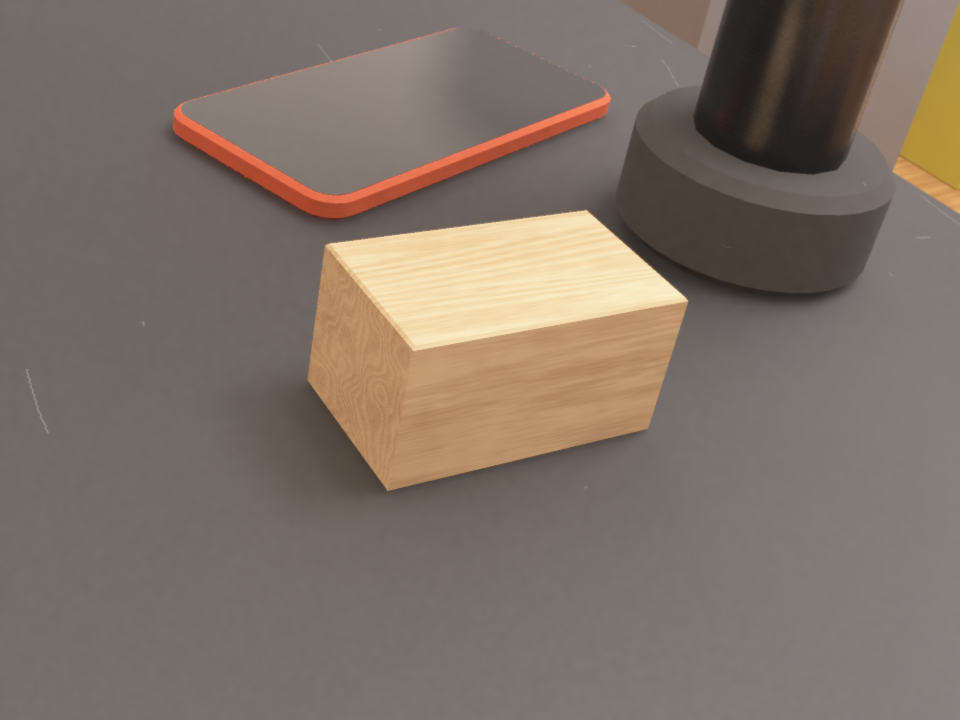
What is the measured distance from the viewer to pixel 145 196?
0.388 metres

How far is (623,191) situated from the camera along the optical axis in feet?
1.388

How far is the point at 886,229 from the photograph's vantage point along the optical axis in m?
0.460

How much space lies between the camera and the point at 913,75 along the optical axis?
1660mm

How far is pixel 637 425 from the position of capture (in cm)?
33.4

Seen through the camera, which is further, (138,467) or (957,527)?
(957,527)

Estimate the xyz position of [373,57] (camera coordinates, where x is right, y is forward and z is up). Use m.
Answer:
(-0.039, 0.483, 0.110)

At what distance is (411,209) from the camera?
41.1 cm

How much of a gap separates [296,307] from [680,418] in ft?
0.346

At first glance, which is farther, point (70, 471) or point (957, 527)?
point (957, 527)

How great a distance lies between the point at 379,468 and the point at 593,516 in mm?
50

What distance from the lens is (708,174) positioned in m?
0.390

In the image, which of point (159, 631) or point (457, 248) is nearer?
point (159, 631)

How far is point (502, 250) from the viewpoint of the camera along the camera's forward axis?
0.318 metres

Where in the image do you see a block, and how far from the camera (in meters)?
(489, 343), 0.288 meters

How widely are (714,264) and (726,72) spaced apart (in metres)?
0.057

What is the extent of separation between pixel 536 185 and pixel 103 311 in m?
0.160

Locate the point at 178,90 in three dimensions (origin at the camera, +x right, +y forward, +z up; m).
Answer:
(-0.102, 0.450, 0.091)
